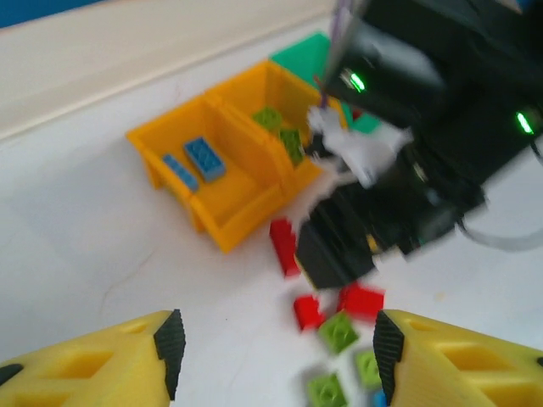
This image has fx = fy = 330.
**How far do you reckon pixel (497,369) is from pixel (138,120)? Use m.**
0.542m

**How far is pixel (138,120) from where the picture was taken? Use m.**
0.516m

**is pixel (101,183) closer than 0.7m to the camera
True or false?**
true

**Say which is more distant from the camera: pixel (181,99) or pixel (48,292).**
pixel (181,99)

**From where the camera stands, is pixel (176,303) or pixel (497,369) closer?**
pixel (497,369)

